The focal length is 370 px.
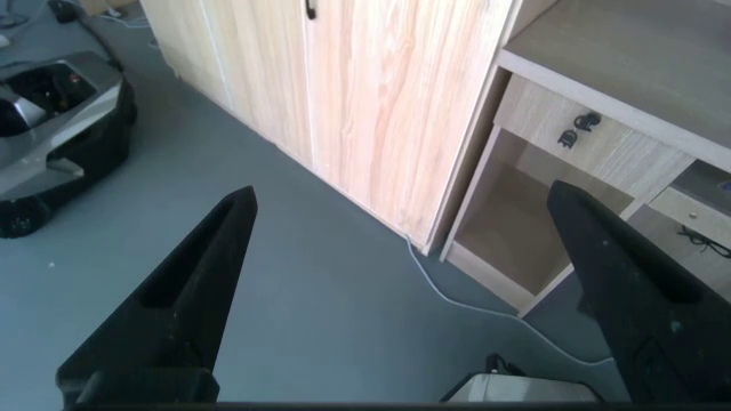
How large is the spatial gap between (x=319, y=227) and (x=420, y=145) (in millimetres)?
477

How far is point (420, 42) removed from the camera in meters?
0.653

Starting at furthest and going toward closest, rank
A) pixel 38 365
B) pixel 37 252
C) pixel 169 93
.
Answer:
pixel 169 93
pixel 37 252
pixel 38 365

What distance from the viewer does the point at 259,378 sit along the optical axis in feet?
2.949

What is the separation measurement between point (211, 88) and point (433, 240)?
86.7 centimetres

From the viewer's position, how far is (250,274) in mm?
1054

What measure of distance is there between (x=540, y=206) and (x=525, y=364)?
17.39 inches

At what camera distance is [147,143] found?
4.345 feet

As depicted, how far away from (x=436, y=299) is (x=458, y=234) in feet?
0.629

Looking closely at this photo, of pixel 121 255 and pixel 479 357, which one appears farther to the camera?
pixel 121 255

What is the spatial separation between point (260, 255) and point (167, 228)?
0.299 meters

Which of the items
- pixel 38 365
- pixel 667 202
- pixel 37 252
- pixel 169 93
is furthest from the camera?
pixel 169 93

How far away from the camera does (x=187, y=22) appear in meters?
1.083

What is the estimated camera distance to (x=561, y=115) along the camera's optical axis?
590 mm

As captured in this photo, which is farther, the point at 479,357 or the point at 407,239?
the point at 407,239

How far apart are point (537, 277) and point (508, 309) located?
0.440 feet

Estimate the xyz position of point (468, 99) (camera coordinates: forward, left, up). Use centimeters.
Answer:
(66.5, -18.8, 20.3)

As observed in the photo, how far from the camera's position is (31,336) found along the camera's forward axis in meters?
0.920

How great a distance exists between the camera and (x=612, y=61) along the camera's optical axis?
57.9 centimetres

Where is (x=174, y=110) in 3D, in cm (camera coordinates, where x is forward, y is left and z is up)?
(142.7, 71.2, 39.6)

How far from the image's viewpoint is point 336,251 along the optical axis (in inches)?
44.00

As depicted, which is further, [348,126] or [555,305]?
[555,305]

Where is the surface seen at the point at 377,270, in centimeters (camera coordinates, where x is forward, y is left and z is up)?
(109.2, -4.3, -16.1)
